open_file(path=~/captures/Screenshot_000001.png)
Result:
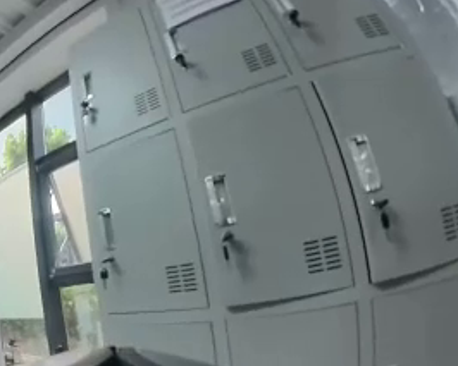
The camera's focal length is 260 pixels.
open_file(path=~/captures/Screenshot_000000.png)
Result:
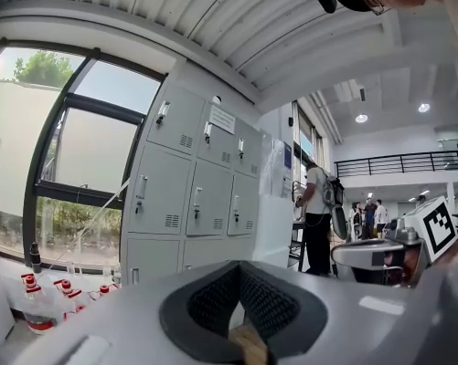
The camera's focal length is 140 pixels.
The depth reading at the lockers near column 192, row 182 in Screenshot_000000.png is 30.7 inches.
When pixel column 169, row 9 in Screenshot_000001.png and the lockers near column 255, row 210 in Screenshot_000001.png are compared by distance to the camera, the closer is the lockers near column 255, row 210 in Screenshot_000001.png.
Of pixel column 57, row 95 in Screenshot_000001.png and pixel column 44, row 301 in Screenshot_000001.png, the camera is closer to pixel column 44, row 301 in Screenshot_000001.png.
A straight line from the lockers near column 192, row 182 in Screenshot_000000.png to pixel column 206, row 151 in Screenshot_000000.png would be 8.9 inches long.
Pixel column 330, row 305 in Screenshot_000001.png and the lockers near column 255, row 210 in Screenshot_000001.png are 9.3 inches apart.
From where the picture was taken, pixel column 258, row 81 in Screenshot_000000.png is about 73.2 inches away.
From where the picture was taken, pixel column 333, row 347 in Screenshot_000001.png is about 19.0 inches away.
